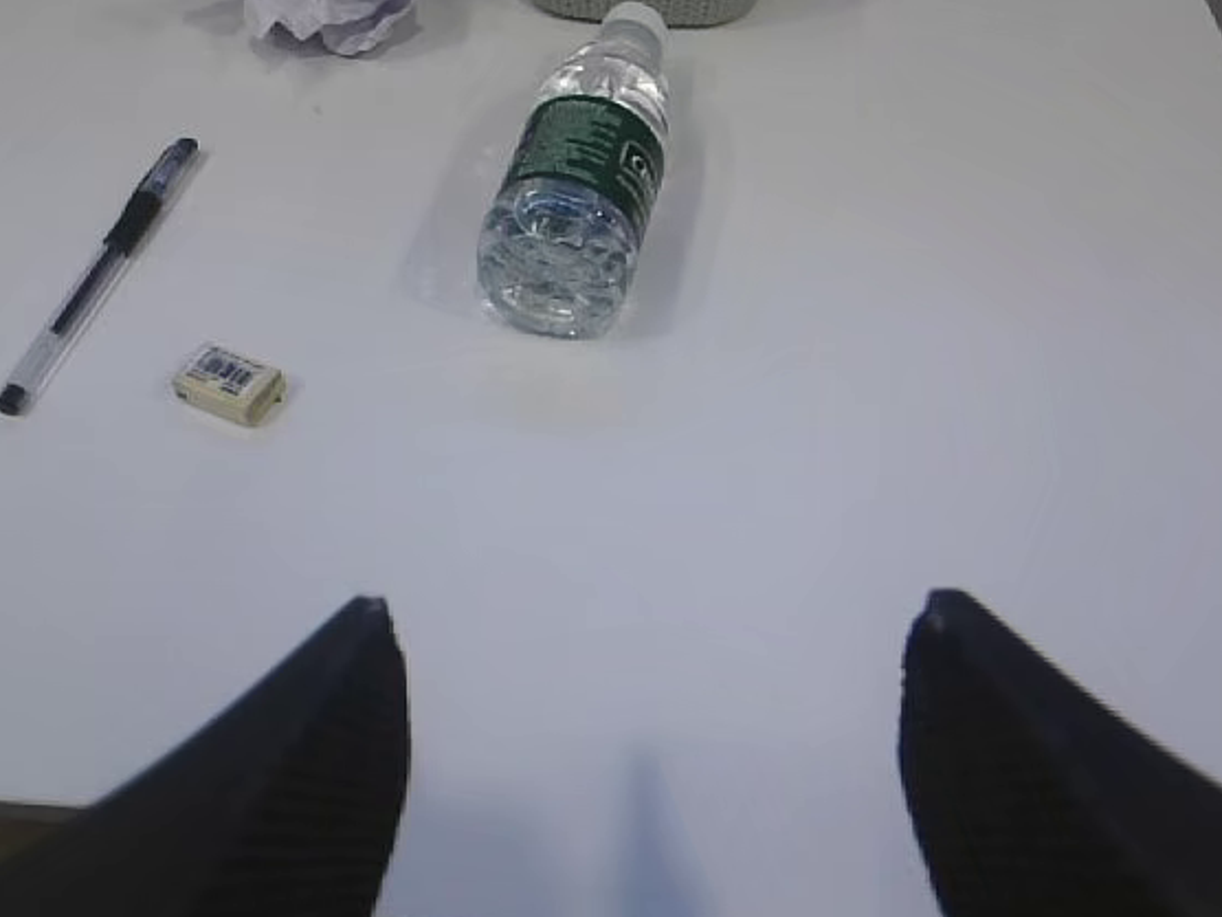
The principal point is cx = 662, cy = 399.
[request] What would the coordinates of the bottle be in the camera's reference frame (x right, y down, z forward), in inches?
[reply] -1.4, -2.6, 15.5
